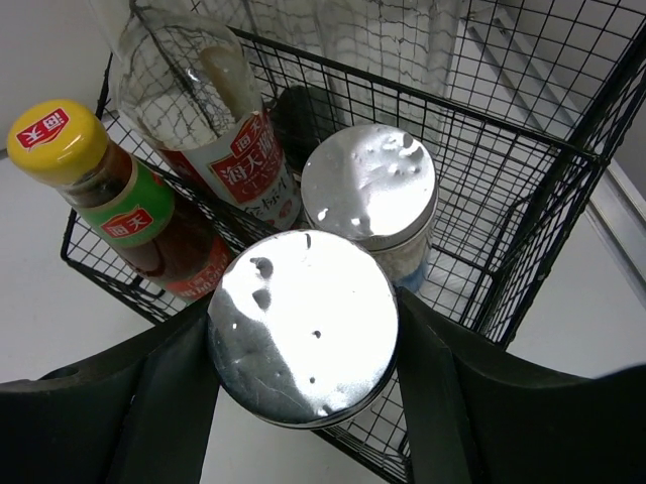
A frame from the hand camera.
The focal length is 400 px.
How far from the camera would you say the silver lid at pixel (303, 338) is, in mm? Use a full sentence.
In this image, the depth of the silver lid at pixel (303, 338) is roughly 113 millimetres.
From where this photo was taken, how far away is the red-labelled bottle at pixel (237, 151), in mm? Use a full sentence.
The red-labelled bottle at pixel (237, 151) lies at roughly 194 millimetres from the camera.
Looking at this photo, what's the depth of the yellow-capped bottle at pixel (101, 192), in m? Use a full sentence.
The distance between the lens and the yellow-capped bottle at pixel (101, 192) is 0.161 metres.
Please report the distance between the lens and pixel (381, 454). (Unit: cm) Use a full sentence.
Pixel (381, 454) lies at roughly 26.8 centimetres from the camera.
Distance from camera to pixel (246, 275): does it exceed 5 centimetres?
yes
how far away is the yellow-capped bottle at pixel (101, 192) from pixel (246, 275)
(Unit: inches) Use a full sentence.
The distance separating pixel (246, 275) and the yellow-capped bottle at pixel (101, 192) is roughly 3.3 inches.
